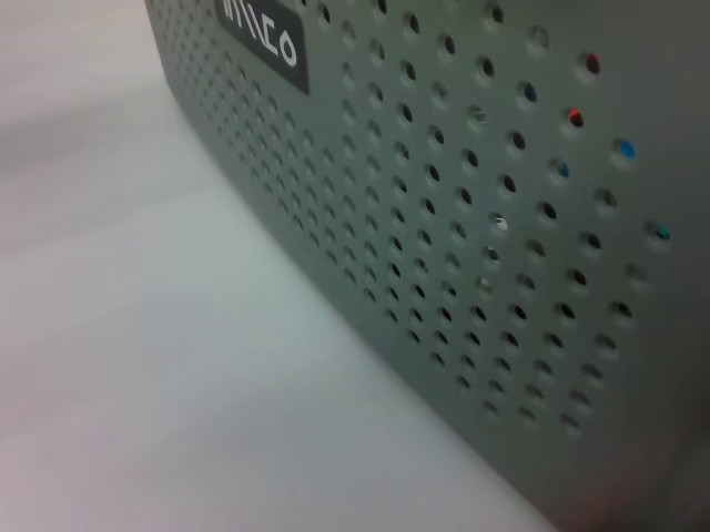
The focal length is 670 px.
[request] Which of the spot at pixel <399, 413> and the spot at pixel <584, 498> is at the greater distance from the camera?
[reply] the spot at pixel <399, 413>
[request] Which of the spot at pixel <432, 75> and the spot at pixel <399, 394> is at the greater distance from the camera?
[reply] the spot at pixel <399, 394>
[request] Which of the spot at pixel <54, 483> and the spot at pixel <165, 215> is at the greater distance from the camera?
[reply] the spot at pixel <165, 215>
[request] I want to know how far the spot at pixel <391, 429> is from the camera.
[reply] 8.7 inches
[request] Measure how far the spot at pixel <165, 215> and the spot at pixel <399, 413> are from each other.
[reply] 5.4 inches
